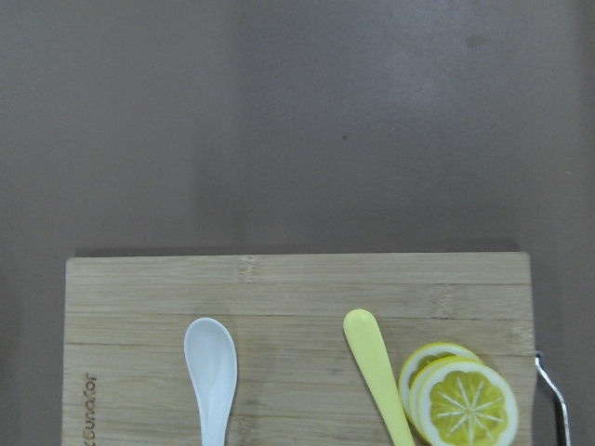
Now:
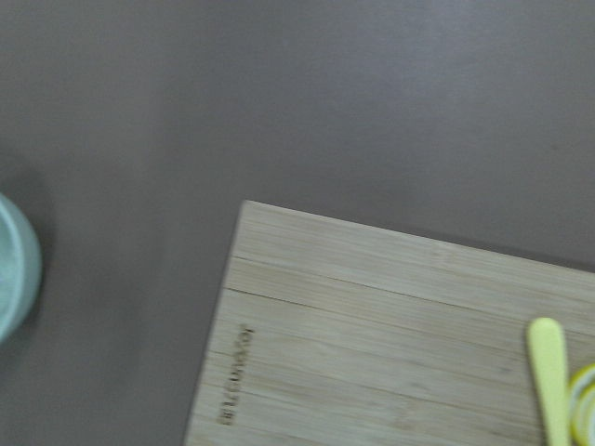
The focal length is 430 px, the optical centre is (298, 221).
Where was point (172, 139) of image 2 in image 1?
[9, 217]
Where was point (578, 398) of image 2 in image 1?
[409, 386]
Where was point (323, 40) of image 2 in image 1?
[114, 92]
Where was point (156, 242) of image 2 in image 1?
[14, 313]
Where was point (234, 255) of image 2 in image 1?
[67, 311]
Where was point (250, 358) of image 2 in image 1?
[98, 404]
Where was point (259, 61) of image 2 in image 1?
[65, 127]
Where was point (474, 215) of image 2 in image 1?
[284, 219]
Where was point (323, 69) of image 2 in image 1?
[119, 118]
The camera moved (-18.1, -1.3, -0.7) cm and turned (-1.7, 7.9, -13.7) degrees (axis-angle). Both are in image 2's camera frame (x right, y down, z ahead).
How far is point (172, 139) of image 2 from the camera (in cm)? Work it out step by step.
Same point in image 1: (9, 217)
Lens distortion: small
With the camera's turn undone = (9, 217) rotated by (1.7, -7.9, 13.7) degrees = (-75, 119)
Shift in x = -75 − 172 = -247 px
Pixels from centre = -75 − 298 = -373 px
Depth = (focal length × move right − pixels from centre × move ahead) / shift = (430 × (-18.1) − (-373) × (-0.7)) / (-247) = (-7783 − 261.1) / (-247) = -8044.1 / (-247) = 32.6 cm
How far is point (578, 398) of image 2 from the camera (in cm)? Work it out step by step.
Same point in image 1: (409, 386)
Lens distortion: small
With the camera's turn undone = (409, 386) rotated by (1.7, -7.9, 13.7) degrees = (308, 383)
Shift in x = 308 − 578 = -270 px
Pixels from centre = 308 − 298 = 10 px
Depth = (focal length × move right − pixels from centre × move ahead) / shift = (430 × (-18.1) − 10 × (-0.7)) / (-270) = (-7783 − (-7)) / (-270) = -7776 / (-270) = 28.8 cm
